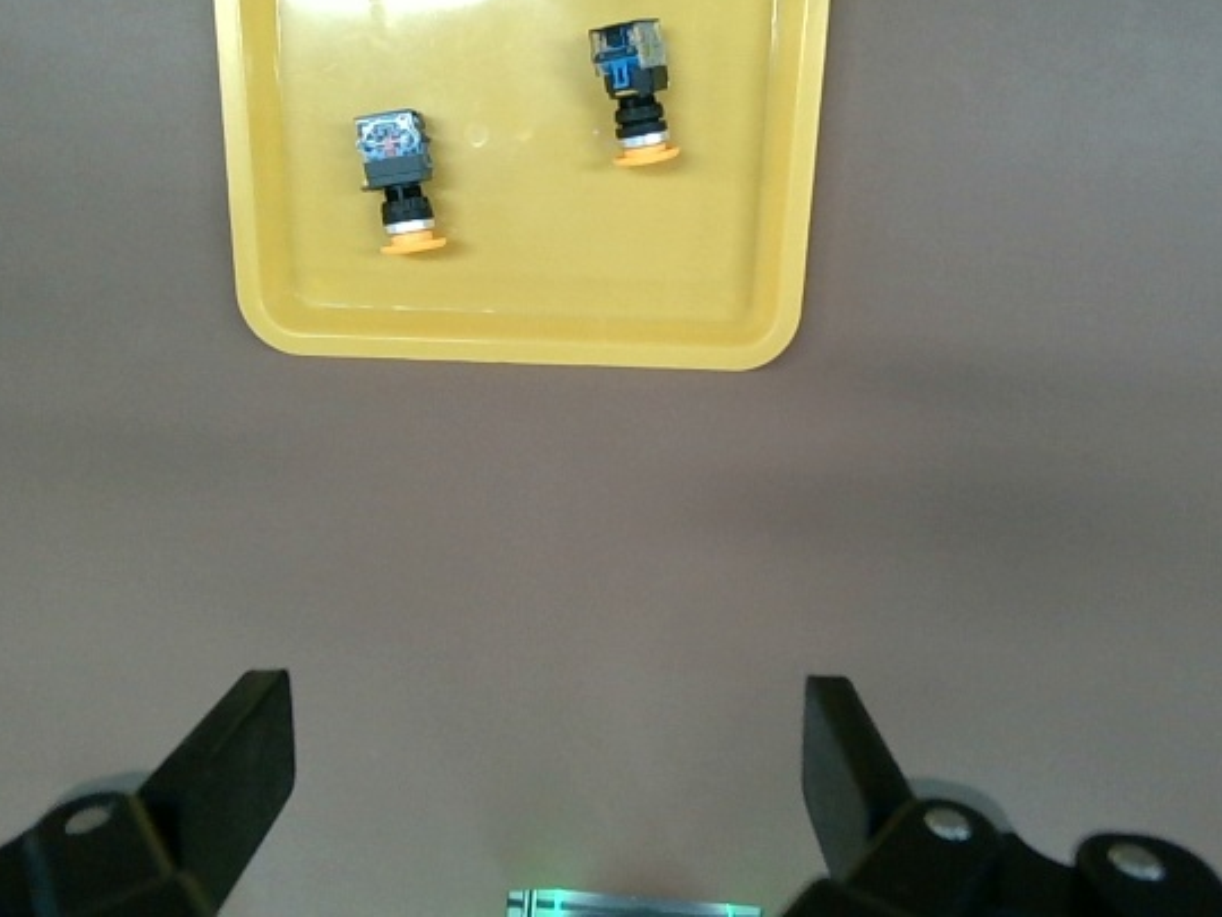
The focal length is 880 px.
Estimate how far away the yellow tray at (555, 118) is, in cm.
49.5
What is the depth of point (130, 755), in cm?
62.4
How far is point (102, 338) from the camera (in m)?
0.547
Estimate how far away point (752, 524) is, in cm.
57.5
